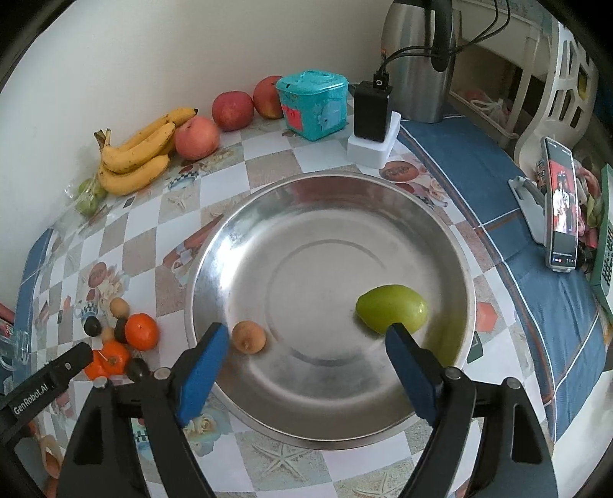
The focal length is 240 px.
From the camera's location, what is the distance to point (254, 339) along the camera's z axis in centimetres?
17.0

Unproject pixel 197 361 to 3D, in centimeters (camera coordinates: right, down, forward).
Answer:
(-4.1, 3.7, 7.8)

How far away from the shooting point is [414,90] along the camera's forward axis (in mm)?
274

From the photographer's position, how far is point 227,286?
205mm

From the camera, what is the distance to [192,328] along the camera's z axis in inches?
6.47

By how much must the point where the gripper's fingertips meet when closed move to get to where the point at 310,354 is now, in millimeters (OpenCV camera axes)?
(3, 36, 48)

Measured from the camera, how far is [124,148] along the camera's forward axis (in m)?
0.282

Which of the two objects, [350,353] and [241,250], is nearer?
[350,353]

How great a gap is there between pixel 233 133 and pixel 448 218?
0.346 metres

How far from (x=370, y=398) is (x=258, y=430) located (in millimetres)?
86

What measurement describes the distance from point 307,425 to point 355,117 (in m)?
0.294

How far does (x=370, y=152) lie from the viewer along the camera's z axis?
24.5 cm

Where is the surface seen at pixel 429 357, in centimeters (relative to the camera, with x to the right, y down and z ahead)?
(4.8, 3.6, 7.6)

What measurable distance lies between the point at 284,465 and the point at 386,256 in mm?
203

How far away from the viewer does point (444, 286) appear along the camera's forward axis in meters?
0.173

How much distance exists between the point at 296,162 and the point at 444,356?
0.869ft

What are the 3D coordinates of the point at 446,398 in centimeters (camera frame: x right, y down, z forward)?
(4.6, 4.4, 5.7)

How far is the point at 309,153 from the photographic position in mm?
286

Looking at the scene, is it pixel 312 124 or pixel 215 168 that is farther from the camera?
pixel 215 168

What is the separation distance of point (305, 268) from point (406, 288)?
91 mm

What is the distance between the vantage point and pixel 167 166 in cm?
32.6

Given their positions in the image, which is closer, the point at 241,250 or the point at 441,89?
the point at 241,250

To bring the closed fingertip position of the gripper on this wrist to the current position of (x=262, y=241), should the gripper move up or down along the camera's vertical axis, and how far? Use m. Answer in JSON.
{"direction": "up", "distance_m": 0.058}

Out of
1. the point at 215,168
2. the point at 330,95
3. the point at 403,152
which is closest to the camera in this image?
the point at 330,95

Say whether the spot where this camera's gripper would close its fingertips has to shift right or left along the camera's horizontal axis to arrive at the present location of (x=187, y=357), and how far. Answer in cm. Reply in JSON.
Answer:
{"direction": "left", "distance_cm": 4.7}

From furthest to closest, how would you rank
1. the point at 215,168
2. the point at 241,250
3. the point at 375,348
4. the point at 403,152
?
the point at 215,168
the point at 403,152
the point at 241,250
the point at 375,348

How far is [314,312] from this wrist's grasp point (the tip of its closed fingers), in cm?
6.4
